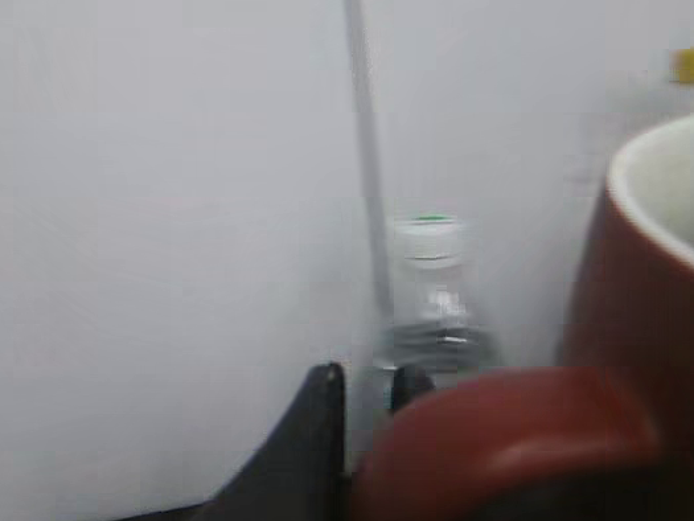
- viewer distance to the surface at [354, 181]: 35.5 centimetres
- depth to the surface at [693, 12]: 36.6 centimetres
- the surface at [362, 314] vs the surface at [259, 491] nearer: the surface at [259, 491]
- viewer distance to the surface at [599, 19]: 35.3 centimetres
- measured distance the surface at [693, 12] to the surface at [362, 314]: 25.4 centimetres
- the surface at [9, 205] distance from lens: 33.4 centimetres
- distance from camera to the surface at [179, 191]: 34.3 centimetres
